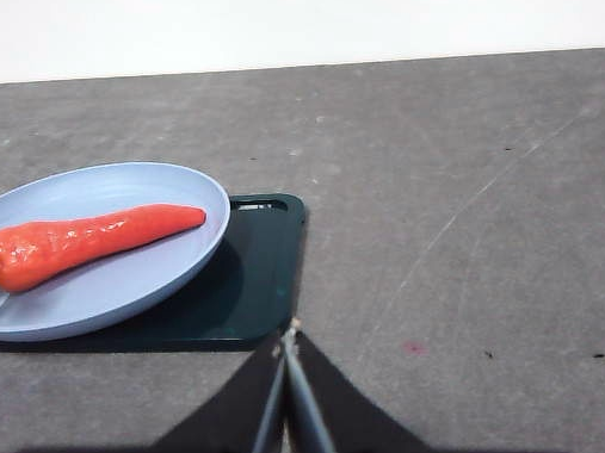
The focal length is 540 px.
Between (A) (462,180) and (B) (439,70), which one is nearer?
(A) (462,180)

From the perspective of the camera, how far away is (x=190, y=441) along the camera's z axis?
0.078 m

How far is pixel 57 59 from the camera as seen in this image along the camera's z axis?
75.7 centimetres

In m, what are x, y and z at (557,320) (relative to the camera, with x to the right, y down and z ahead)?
(0.137, 0.050, 0.293)

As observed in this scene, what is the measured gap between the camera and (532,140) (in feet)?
1.576

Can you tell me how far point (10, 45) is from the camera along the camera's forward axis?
0.751 metres

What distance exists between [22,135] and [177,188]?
29.9 centimetres

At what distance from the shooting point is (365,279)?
13.19 inches

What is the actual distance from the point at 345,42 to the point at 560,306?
506 millimetres

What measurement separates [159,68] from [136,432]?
1.984 ft

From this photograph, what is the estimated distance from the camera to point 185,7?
2.313 ft

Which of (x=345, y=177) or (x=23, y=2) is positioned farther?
(x=23, y=2)

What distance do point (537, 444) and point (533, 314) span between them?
0.278 feet

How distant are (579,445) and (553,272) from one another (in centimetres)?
12.2

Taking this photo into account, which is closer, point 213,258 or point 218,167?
point 213,258

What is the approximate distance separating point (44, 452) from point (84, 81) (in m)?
0.787

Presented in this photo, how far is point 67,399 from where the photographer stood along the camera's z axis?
10.64 inches

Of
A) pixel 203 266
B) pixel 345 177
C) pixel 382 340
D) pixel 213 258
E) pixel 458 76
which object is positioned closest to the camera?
pixel 382 340

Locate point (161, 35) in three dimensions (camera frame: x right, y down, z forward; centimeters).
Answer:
(-18.9, -25.7, 72.6)

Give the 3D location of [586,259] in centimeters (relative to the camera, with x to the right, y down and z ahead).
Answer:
(17.3, 2.0, 33.5)

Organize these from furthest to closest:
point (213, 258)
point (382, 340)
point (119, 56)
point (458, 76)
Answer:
1. point (119, 56)
2. point (458, 76)
3. point (213, 258)
4. point (382, 340)

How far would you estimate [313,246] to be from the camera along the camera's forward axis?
1.215 ft

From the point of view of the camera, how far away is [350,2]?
0.685m
